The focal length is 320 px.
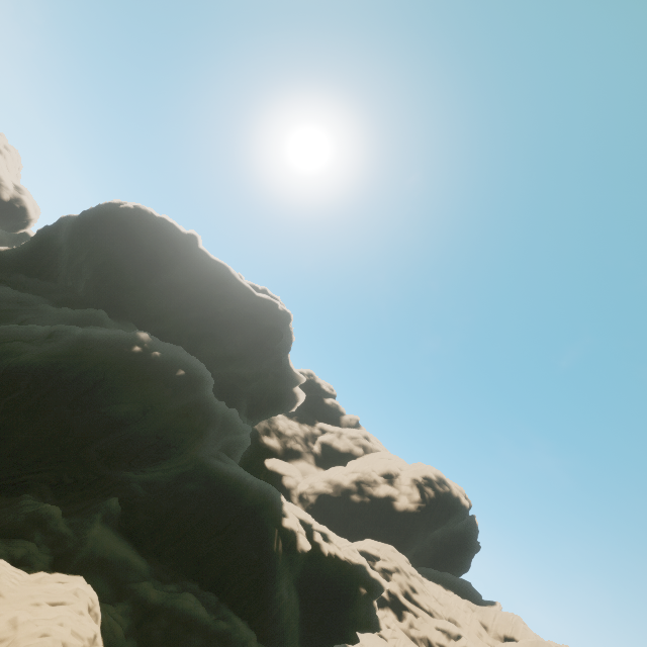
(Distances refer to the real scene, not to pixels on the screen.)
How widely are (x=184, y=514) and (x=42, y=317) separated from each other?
26456mm

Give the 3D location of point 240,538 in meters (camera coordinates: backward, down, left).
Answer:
(-30.00, 19.92, 7.73)

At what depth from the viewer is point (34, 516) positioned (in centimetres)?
1920

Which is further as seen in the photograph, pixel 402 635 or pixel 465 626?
pixel 465 626

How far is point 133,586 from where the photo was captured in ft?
68.3

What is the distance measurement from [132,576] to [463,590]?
74.4m

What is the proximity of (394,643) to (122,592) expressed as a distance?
4630 cm

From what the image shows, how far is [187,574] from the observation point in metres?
26.2

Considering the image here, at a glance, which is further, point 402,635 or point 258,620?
point 402,635

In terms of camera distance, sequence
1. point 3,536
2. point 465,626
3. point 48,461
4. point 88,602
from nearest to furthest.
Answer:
point 88,602 < point 3,536 < point 48,461 < point 465,626

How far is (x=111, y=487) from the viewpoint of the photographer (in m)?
26.2

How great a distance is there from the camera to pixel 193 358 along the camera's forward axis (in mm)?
34500

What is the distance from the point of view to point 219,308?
49156 mm

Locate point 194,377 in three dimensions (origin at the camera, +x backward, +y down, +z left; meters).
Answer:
(-31.30, 5.23, 12.47)

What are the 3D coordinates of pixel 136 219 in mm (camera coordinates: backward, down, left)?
(-48469, -15525, 27945)

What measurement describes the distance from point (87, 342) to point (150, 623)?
798 inches

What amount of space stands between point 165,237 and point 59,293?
1604 centimetres

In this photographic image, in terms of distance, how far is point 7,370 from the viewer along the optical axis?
22875 mm

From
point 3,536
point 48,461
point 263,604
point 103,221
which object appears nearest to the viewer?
point 3,536

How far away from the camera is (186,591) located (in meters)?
24.2

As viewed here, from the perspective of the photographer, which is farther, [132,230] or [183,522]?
[132,230]

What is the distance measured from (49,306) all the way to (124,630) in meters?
35.4

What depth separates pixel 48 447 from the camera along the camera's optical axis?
24875 mm
